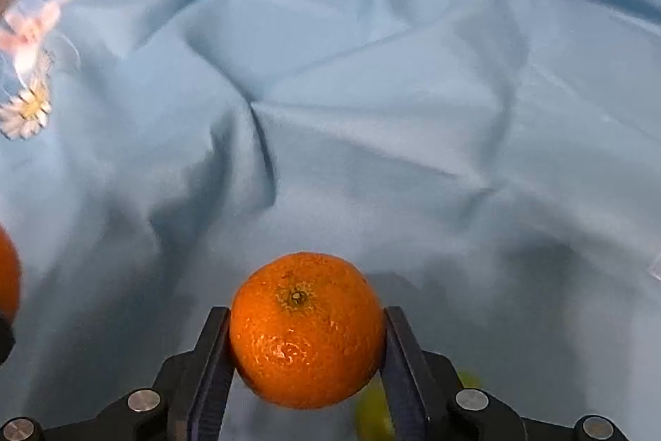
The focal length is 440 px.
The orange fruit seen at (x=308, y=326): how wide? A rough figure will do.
The breadth of the orange fruit seen at (x=308, y=326) is about 0.04 m.
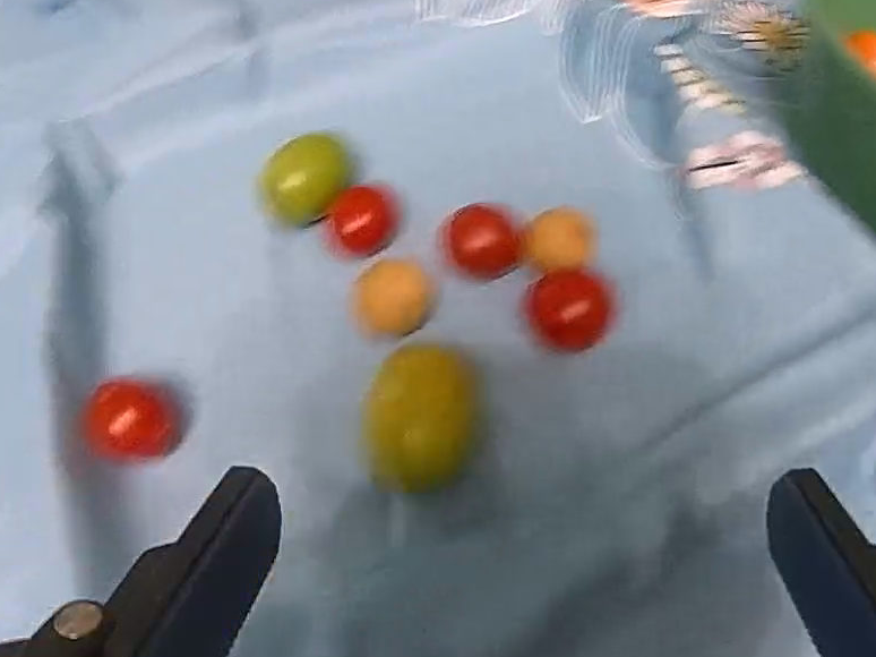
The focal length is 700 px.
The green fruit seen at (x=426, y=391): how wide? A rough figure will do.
The breadth of the green fruit seen at (x=426, y=391) is about 0.03 m.
